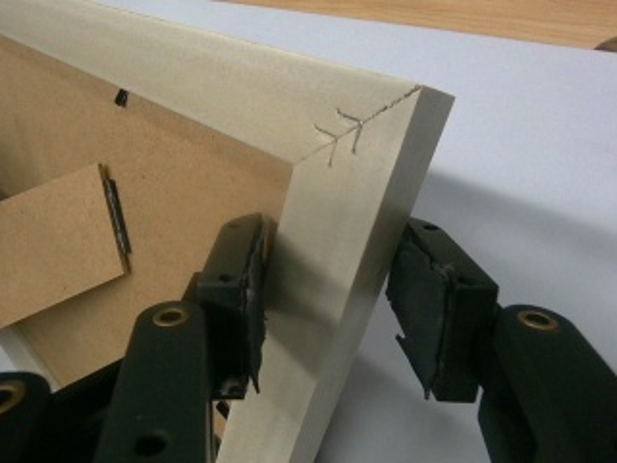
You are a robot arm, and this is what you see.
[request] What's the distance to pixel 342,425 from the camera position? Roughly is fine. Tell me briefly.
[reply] Pixel 342,425 sits about 18 centimeters away.
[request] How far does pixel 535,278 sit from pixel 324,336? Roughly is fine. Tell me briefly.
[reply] Best guess: 13 centimeters.
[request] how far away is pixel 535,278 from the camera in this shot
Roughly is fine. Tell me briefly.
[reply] Pixel 535,278 sits about 19 centimeters away.
